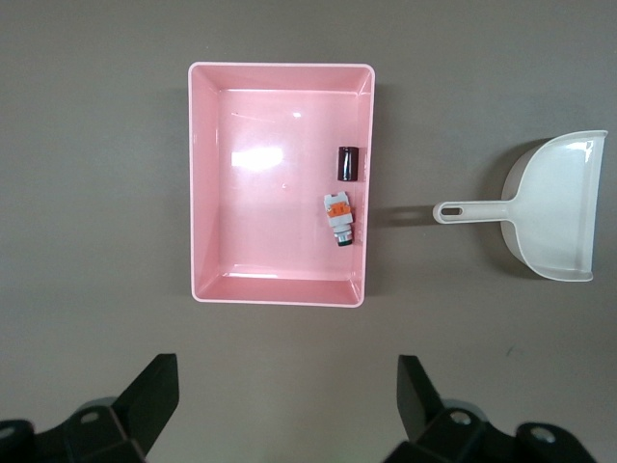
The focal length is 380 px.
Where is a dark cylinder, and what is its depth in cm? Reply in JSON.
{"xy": [347, 163], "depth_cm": 56.8}
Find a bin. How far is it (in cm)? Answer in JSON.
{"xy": [200, 193], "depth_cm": 53.2}
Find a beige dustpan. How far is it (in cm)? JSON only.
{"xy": [557, 217], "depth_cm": 59.3}
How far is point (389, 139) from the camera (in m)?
0.58
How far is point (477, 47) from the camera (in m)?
0.56
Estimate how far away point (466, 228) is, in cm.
60.1
